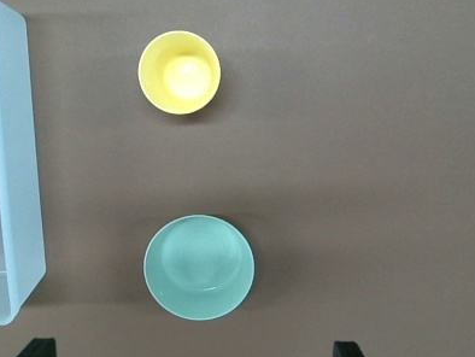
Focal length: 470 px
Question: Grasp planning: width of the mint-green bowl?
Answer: 12.3cm.

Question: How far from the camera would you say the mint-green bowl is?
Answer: 55.3cm.

